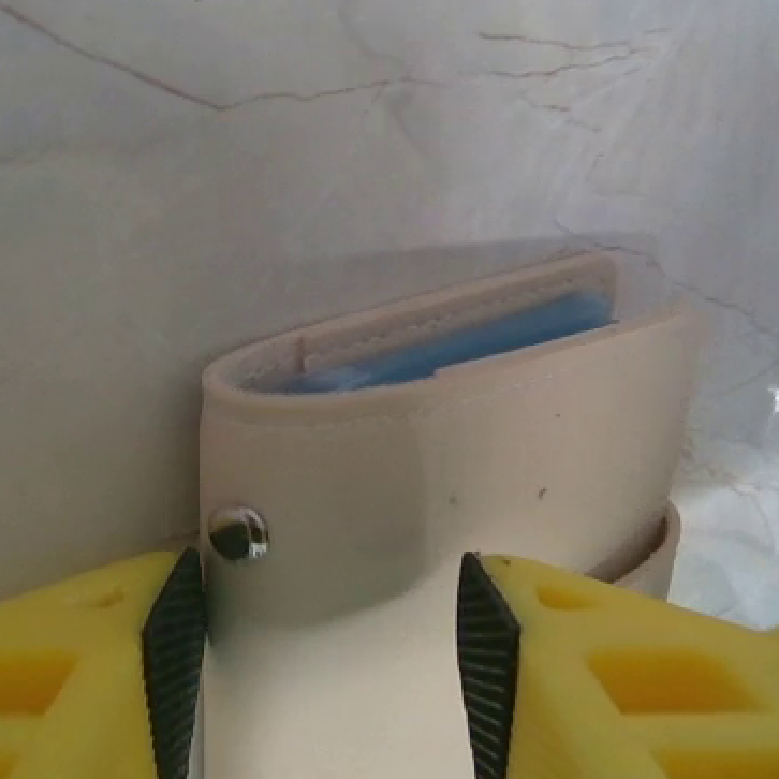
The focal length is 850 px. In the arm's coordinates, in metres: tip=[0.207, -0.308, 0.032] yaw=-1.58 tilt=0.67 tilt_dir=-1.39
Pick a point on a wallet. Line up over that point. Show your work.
Wallet: at (445, 449)
Where the gripper would land: (331, 598)
Error right in the picture ~ 0.014 m
Error up in the picture ~ 0.015 m
Picture right, in the arm's axes = (cos(yaw), sin(yaw)) = (cos(-1.58), sin(-1.58)) = (-0.009, -1.000)
Picture up, in the arm's axes = (-sin(yaw), cos(yaw)) = (1.000, -0.009)
Move = error right * picture right + error up * picture up = 0.014 * (-0.009, -1.000) + 0.015 * (1.000, -0.009) = (0.015, -0.014) m
New position = tip + move = (0.207, -0.308) + (0.015, -0.014) = (0.222, -0.322) m
Distance to move = sqrt(0.015**2 + (-0.014)**2) = 0.021 m
Lined up to begin with (within 0.02 m)? 0.021 >= 0.02, so no
